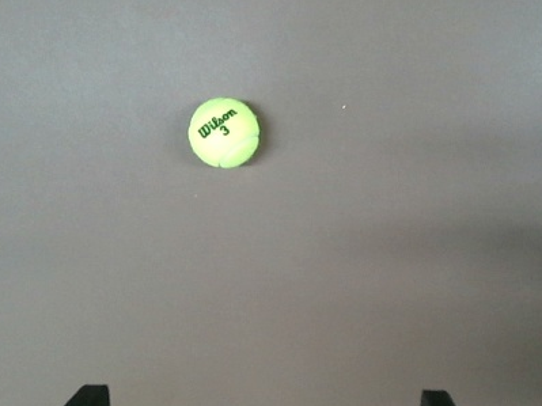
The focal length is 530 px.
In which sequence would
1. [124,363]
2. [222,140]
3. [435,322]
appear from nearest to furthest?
1. [222,140]
2. [435,322]
3. [124,363]

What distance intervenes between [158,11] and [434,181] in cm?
33.3

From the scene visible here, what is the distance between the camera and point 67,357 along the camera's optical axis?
62.4 cm

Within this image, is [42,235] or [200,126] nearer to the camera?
[200,126]

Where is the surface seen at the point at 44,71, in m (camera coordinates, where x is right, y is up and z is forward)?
(-0.236, 0.137, 0.565)

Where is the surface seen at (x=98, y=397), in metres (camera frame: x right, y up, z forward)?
(-0.047, -0.053, 0.145)

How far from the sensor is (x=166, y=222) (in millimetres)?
583

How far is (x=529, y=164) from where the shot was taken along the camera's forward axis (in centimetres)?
53.8

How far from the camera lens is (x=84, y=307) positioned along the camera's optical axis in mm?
610

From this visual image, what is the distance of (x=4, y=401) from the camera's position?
2.105 feet

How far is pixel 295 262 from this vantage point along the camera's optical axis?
57.9cm

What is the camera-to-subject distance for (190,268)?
59.1 cm

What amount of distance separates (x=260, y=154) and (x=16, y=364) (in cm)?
38.5

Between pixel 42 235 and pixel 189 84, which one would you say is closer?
pixel 189 84

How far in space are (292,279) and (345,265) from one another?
0.199ft

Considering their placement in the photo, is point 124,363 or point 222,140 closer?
point 222,140

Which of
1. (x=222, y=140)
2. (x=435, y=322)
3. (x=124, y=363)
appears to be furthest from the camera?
(x=124, y=363)

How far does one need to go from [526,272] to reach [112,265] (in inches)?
18.07

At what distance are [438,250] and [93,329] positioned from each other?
0.402 m

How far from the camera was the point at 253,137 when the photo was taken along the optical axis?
0.518m

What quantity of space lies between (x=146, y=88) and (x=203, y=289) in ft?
0.740

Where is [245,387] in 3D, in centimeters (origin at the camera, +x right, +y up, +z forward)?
(-3.0, -21.7, 61.2)

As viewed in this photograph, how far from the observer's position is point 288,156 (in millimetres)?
558
